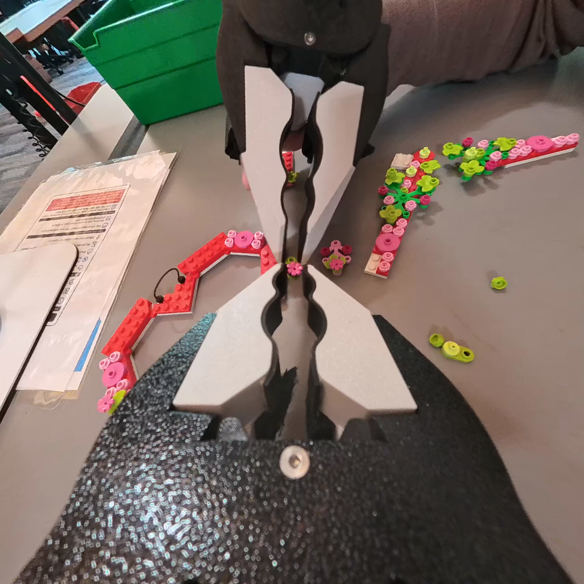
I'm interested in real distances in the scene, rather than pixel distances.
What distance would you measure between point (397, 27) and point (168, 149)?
28.1cm

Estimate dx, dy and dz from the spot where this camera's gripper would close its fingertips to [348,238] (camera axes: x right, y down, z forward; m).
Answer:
(0.045, -0.028, 0.045)

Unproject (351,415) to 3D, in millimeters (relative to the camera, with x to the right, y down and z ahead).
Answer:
(16, 33, 66)

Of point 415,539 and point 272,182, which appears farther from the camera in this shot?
point 272,182

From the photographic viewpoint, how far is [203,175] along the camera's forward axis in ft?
0.917

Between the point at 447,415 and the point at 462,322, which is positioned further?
the point at 462,322

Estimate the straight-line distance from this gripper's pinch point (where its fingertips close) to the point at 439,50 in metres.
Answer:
0.241

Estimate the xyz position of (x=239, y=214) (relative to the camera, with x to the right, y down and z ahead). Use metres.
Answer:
(-0.050, -0.075, 0.237)

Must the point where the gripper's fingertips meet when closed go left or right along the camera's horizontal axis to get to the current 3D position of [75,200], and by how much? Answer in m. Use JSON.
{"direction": "left", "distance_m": 0.273}

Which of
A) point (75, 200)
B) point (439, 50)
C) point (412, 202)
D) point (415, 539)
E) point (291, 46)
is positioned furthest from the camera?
point (75, 200)

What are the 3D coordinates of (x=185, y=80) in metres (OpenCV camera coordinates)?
(-0.139, -0.278, 0.322)

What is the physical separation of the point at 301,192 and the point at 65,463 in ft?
0.880

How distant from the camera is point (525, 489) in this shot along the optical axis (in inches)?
4.35

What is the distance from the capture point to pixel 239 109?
5.05 inches

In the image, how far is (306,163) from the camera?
251mm

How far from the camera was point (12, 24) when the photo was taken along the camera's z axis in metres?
1.605

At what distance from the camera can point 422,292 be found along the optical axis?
16.3cm

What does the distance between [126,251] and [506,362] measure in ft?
1.033

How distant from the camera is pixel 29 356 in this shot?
20.7 centimetres

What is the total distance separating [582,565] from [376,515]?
0.134 meters

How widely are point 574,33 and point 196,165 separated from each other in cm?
36.4

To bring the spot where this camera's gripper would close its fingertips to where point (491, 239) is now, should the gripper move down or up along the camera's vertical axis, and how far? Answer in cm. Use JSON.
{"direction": "up", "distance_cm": 2.1}

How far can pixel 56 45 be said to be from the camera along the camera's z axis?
337.4 centimetres

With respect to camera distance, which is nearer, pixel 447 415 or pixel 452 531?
pixel 452 531

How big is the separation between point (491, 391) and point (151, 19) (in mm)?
459

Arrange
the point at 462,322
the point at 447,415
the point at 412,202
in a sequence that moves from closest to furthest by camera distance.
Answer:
1. the point at 447,415
2. the point at 462,322
3. the point at 412,202

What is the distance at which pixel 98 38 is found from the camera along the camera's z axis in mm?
280
